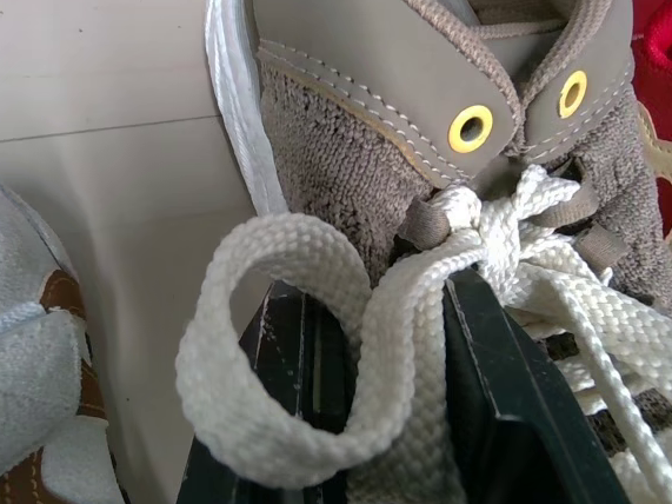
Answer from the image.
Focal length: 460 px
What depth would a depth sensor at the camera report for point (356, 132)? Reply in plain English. Point (356, 132) is at a depth of 7.5 centimetres.
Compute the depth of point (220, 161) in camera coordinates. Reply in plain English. Point (220, 161) is at a depth of 13.7 centimetres.
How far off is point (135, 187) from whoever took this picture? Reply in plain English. From where the picture was taken, point (135, 187) is about 13.0 centimetres away.
